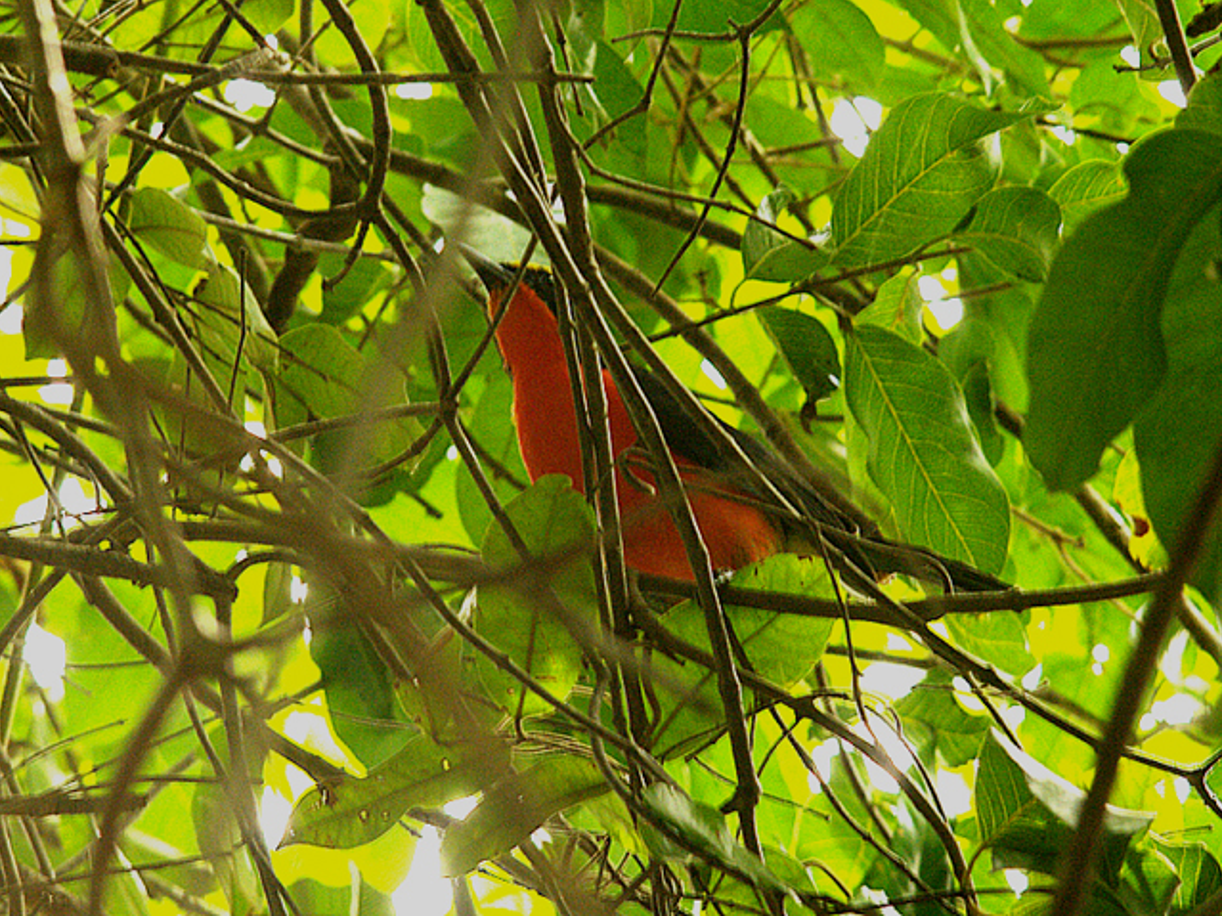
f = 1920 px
Q: Quick one: depth of the green leaf at [1113, 306]? Tell me briefly.
A: I'd say 51.1 centimeters.
Q: From the image, estimate how long the green leaf at [1113, 306] really is. Tell me briefly.
A: Best guess, 10.0 centimeters.
Q: Find the distance between the large green leaf at [1211, 402] and the camera. Tell me briefly.
A: About 55.0 centimeters from the camera.
